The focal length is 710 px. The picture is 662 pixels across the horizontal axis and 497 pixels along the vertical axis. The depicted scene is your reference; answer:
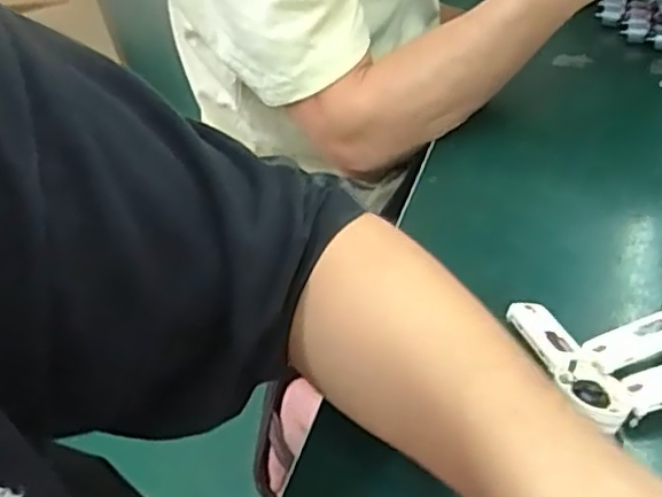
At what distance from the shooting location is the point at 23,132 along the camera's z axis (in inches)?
9.34

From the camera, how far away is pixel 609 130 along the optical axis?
23.11 inches

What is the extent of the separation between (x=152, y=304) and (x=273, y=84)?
316 millimetres

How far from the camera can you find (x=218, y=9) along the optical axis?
22.24 inches

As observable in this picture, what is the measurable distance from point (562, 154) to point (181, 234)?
0.413 meters

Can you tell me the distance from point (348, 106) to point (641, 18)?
0.309 m

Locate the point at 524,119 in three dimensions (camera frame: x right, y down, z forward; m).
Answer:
(0.177, -0.116, 0.619)

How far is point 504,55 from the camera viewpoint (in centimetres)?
53.6

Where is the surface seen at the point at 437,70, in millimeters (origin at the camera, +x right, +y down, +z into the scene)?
(83, -135, 526)

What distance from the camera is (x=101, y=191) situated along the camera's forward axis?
26.4 centimetres

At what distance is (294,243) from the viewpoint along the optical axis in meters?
0.316

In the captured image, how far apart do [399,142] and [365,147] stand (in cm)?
2.7

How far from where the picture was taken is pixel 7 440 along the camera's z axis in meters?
0.256

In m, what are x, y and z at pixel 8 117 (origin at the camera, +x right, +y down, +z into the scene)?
(-0.097, -0.041, 0.234)

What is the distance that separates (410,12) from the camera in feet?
2.500

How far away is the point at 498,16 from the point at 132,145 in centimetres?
33.6

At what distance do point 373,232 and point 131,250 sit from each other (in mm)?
110

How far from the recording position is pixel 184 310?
0.941 feet
